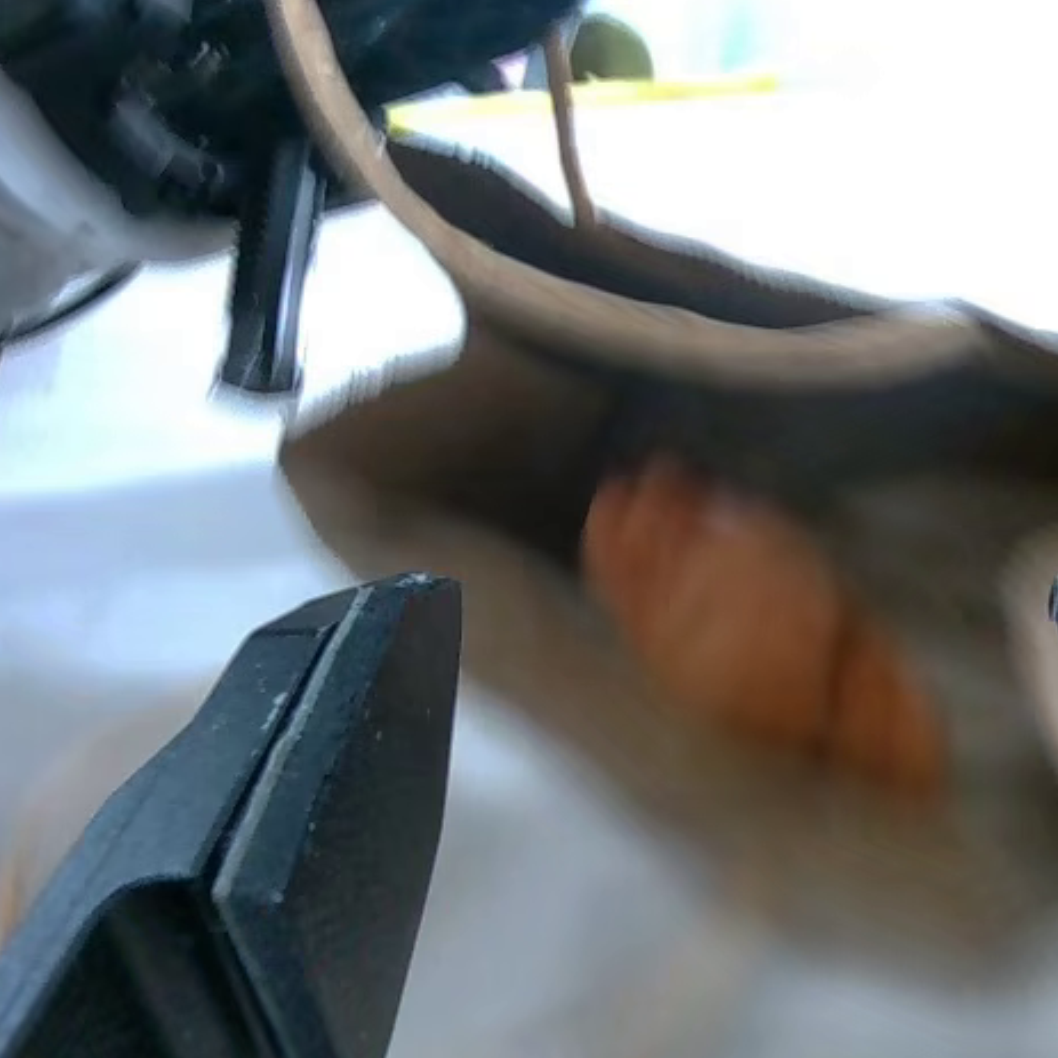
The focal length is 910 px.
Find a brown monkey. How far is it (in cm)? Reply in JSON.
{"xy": [752, 615], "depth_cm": 19.9}
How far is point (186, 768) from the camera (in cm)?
6.2
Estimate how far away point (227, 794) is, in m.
0.060
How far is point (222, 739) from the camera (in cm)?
6.4
